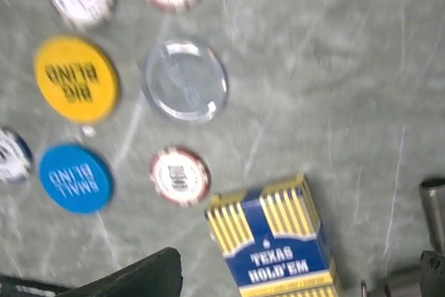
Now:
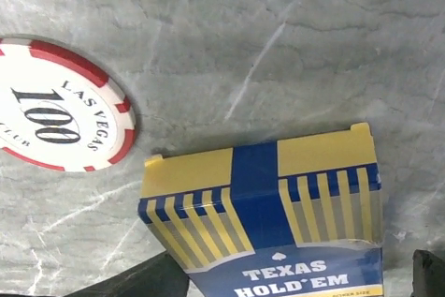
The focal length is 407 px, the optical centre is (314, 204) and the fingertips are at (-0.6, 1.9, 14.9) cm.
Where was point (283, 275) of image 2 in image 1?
[271, 259]
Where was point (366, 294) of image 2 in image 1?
[322, 281]
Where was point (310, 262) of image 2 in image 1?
[283, 248]
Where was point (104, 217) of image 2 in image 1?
[193, 236]
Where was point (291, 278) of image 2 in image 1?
[275, 262]
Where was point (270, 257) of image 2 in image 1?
[262, 243]
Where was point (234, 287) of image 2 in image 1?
[247, 268]
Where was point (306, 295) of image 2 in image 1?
[287, 281]
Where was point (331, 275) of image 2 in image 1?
[297, 260]
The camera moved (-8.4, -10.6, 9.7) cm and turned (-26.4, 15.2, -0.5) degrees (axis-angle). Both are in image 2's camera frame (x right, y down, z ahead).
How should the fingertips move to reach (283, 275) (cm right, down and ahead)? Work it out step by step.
In image 1: (271, 259)
Lens distortion: small
With the camera's turn undone = (271, 259) rotated by (26.4, -15.2, 0.5) degrees = (149, 61)
Disparity in y = 61 − 275 = -214 px
Pixels from centre = 61 − 204 = -143 px
Depth = (focal length × move down − pixels from centre × move ahead) ÷ disparity = (407 × (-10.6) − (-143) × 9.7) ÷ (-214) = (-4314.2 − (-1387.1)) ÷ (-214) = -2927.1 ÷ (-214) = 13.7 cm
Right of the camera = (x − centre x) × depth ÷ focal length = (283 − 314) × 13.7 ÷ 407 = -1.0 cm
Down from the camera = (y − centre y) × depth ÷ focal length = (275 − 204) × 13.7 ÷ 407 = 2.4 cm
From the fingertips = (right, down, depth) − fingertips = (-1.0, 2.4, 13.7) − (-0.6, 1.9, 14.9) = (-0.4, 0.5, -1.2) cm
Is that point where the fingertips would close? yes
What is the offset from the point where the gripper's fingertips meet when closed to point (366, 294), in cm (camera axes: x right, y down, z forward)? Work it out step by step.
In image 1: (322, 281)
Lens distortion: small
With the camera's turn undone = (322, 281) rotated by (26.4, -15.2, 0.5) degrees = (209, 87)
Disparity in y = 87 − 294 = -207 px
Pixels from centre = 87 − 204 = -117 px
Depth = (focal length × move down − pixels from centre × move ahead) ÷ disparity = (407 × (-10.6) − (-117) × 9.7) ÷ (-207) = (-4314.2 − (-1134.9)) ÷ (-207) = -3179.3 ÷ (-207) = 15.4 cm
Right of the camera = (x − centre x) × depth ÷ focal length = (366 − 314) × 15.4 ÷ 407 = 2.0 cm
Down from the camera = (y − centre y) × depth ÷ focal length = (294 − 204) × 15.4 ÷ 407 = 3.4 cm
From the fingertips = (right, down, depth) − fingertips = (2.0, 3.4, 15.4) − (-0.6, 1.9, 14.9) = (2.6, 1.5, 0.5) cm
Is that point where the fingertips would close? maybe
